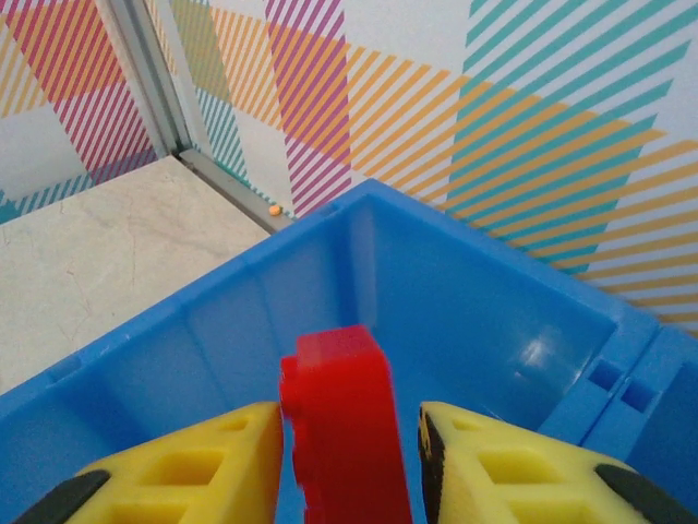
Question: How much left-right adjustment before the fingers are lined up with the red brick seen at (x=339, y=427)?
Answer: left: 0.2 cm

